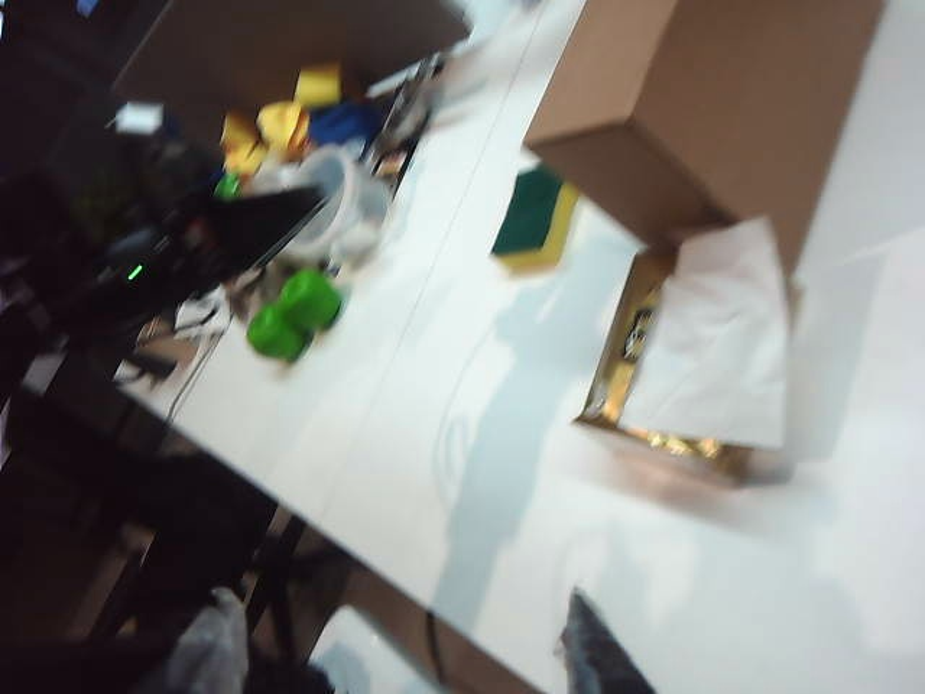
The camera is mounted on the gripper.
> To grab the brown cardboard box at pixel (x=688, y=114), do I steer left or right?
right
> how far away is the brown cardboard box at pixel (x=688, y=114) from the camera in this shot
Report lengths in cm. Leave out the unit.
35.5
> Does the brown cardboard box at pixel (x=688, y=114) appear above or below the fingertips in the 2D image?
above
